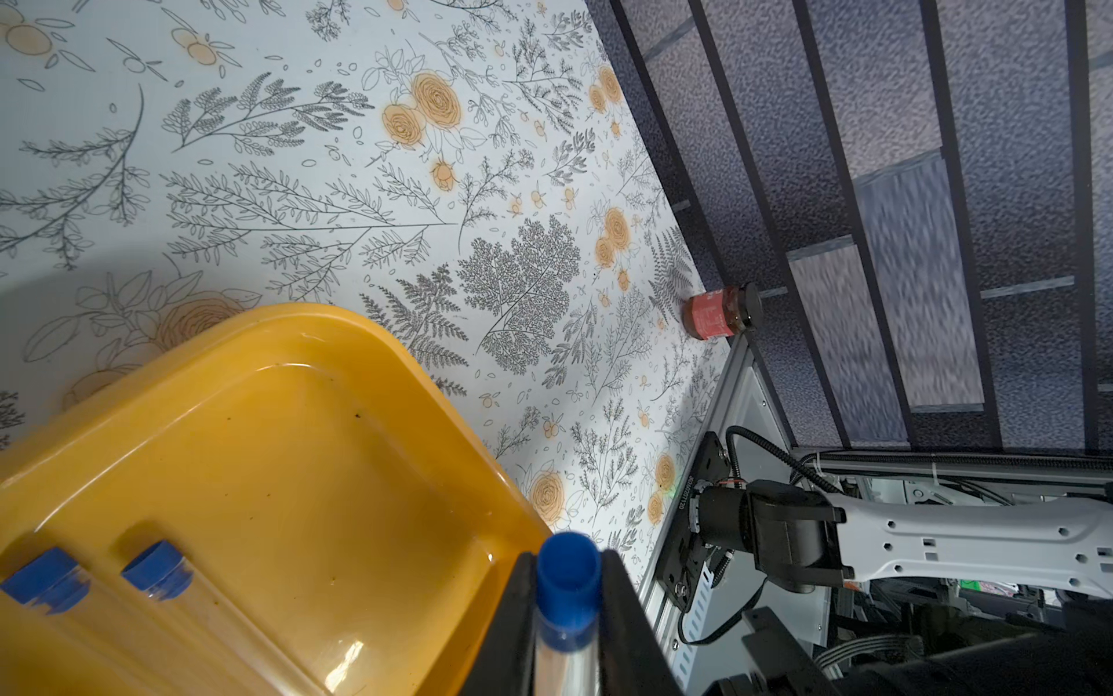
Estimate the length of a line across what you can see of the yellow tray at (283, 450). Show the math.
Physical size: about 13.9 cm
Opposite edges: (236, 603), (338, 309)
Size in the image = sqrt((338 - 236)^2 + (603 - 309)^2) = 311 px
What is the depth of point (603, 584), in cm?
8.0
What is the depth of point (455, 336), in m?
0.282
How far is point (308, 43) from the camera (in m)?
0.238
